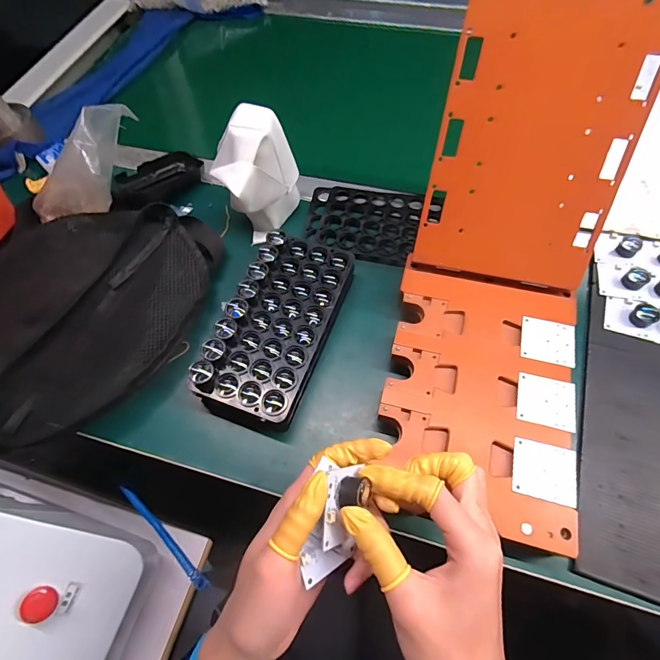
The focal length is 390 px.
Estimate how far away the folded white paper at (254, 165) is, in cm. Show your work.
Opposite edges: (230, 115), (292, 213)
True size ≈ 13.1 cm
Apparent size = sqrt((292 - 230)^2 + (213 - 115)^2) = 116 px
Distance = focal length * true size / apparent size = 390 * 13.1 / 116 = 44.0 cm
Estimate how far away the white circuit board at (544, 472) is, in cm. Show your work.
Opposite edges: (516, 437), (574, 508)
True size ≈ 7.4 cm
Apparent size = sqrt((574 - 516)^2 + (508 - 437)^2) = 92 px
Distance = focal length * true size / apparent size = 390 * 7.4 / 92 = 31.4 cm
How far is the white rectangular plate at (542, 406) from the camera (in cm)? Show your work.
Opposite edges: (519, 373), (575, 432)
True size ≈ 7.1 cm
Apparent size = sqrt((575 - 519)^2 + (432 - 373)^2) = 81 px
Distance = focal length * true size / apparent size = 390 * 7.1 / 81 = 34.2 cm
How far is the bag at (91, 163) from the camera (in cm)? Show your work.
Opposite edges: (115, 103), (52, 220)
True size ≈ 15.2 cm
Apparent size = sqrt((115 - 52)^2 + (220 - 103)^2) = 133 px
Distance = focal length * true size / apparent size = 390 * 15.2 / 133 = 44.6 cm
